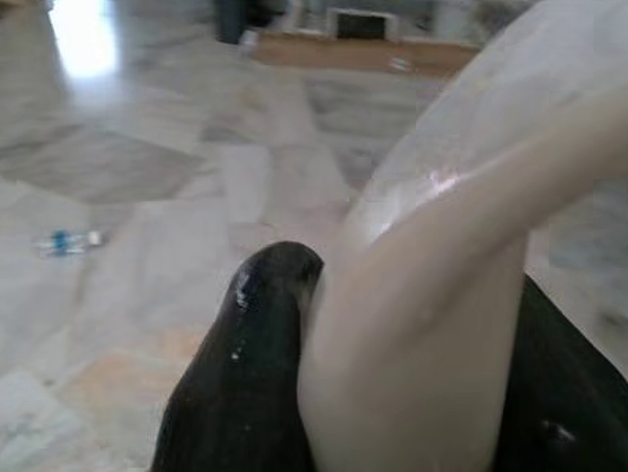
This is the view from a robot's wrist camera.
Given the spot at pixel (92, 228) and the spot at pixel (480, 213), the farther one from the lens is the spot at pixel (92, 228).
The range from the camera to the spot at pixel (96, 374) is 880 millimetres.
The spot at pixel (125, 403) appears at a camera distance of 846 millimetres.
